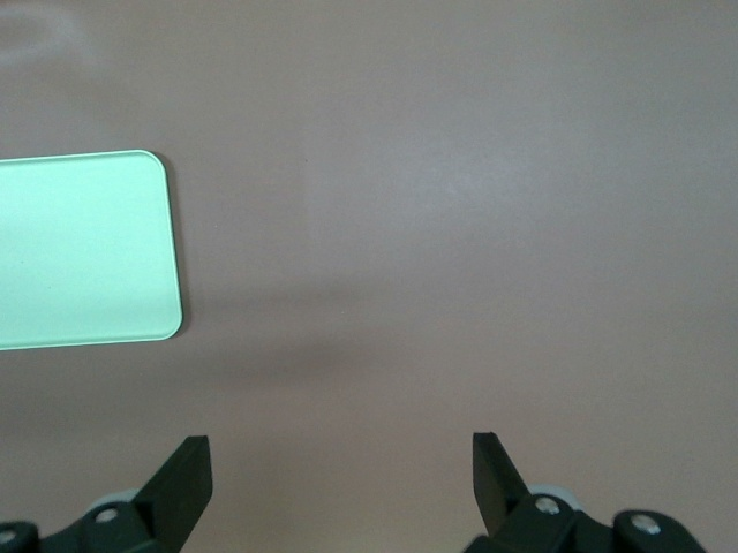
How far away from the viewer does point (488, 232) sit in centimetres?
61.9

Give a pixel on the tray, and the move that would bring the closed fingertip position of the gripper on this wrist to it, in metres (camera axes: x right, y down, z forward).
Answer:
(81,247), offset (-0.400, -0.104, 0.462)

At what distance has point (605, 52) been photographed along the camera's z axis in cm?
58.7

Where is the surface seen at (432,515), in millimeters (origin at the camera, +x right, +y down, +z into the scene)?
(93, 360, 673)

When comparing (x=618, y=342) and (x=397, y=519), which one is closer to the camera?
(x=618, y=342)

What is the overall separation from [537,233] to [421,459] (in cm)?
37.0

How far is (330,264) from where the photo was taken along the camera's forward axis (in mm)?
630

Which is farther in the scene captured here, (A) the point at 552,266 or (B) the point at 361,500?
(B) the point at 361,500

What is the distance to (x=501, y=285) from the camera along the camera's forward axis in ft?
2.060

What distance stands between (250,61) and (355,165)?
198mm

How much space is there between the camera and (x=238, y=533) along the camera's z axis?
0.684 m

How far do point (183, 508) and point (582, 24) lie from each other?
0.692 m

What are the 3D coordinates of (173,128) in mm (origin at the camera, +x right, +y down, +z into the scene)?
(-273, -207, 611)

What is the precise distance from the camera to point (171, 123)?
0.610 metres

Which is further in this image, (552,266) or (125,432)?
(125,432)

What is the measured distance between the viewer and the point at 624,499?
662mm

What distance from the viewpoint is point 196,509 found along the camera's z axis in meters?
0.136

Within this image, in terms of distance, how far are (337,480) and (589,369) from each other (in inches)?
16.01
